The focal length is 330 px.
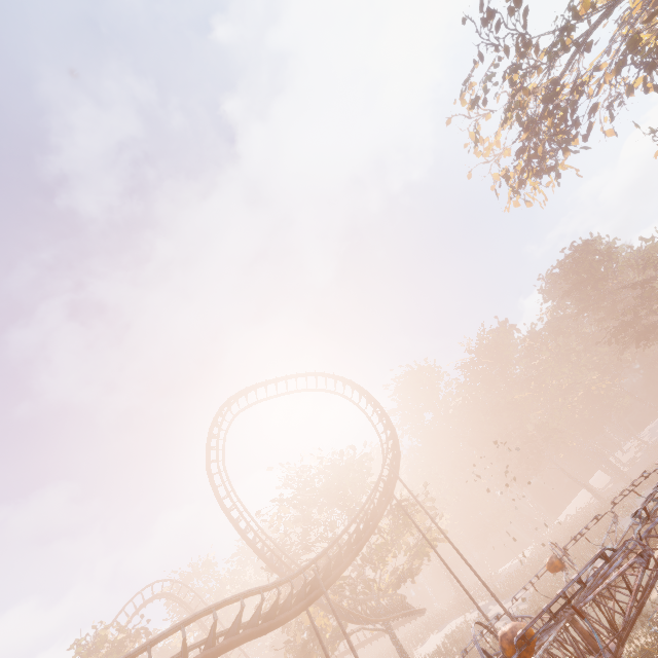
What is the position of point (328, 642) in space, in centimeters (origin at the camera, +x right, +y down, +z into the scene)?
(-4, 2452, 2577)

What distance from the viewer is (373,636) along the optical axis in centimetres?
3822

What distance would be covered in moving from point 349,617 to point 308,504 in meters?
7.86

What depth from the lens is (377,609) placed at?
2589 cm

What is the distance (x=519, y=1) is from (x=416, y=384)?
6618cm

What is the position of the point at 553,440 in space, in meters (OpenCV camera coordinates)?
(36.96, 18.35, 54.12)

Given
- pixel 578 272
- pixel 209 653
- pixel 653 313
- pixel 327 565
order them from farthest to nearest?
1. pixel 578 272
2. pixel 653 313
3. pixel 327 565
4. pixel 209 653

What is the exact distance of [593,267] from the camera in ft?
167

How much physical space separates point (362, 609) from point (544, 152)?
3810 cm

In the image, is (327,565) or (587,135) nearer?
(327,565)

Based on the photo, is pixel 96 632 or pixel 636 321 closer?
pixel 96 632

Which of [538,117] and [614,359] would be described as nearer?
[538,117]

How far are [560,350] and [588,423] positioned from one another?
31906 mm

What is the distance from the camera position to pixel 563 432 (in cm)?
5553

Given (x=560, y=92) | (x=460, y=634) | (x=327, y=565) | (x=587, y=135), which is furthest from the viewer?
(x=460, y=634)

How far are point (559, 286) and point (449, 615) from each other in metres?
64.6

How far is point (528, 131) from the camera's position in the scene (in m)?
25.4

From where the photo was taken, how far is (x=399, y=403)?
7556cm

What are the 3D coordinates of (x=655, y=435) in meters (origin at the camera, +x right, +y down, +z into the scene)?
(78.51, 25.59, 79.12)

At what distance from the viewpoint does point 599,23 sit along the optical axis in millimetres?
21047

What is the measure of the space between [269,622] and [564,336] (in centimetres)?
8035

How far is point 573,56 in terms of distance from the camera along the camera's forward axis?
21875 mm

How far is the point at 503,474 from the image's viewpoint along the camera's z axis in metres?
58.5
